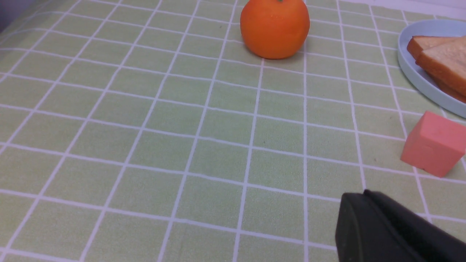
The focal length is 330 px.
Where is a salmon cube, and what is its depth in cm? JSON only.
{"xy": [433, 143], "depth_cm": 26.6}
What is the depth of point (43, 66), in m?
0.33
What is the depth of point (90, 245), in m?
0.22
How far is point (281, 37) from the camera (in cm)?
34.3
